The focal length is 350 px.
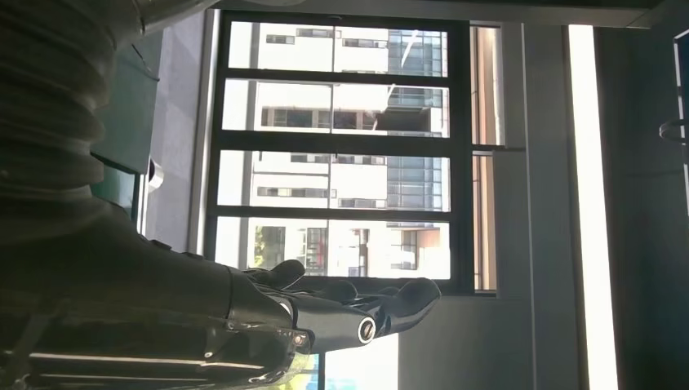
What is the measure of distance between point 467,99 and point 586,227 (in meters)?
1.398

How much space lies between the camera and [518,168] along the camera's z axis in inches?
96.98

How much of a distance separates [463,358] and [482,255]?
69.6 centimetres

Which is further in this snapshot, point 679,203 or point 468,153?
point 468,153

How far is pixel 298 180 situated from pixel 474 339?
164.6cm

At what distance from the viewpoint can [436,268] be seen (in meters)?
2.503

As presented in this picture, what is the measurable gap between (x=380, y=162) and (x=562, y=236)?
131.0cm

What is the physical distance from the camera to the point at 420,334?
2.292 meters

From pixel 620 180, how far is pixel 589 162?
507 millimetres

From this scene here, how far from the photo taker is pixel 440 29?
9.026 feet

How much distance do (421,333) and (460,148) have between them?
1339 millimetres

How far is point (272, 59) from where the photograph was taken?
2782mm

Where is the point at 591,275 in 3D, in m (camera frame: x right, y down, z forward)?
(1.080, 0.352, 1.518)

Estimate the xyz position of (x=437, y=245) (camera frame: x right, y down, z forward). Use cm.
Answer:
(66.7, 36.2, 252.5)

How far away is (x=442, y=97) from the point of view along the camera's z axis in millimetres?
2694

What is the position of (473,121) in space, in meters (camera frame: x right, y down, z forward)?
(0.959, -0.551, 2.622)

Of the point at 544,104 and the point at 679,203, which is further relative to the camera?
the point at 544,104

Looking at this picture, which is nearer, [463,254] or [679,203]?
[679,203]

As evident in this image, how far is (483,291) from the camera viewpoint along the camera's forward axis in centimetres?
241.6

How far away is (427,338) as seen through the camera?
228.7 cm

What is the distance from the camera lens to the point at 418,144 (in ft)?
8.609
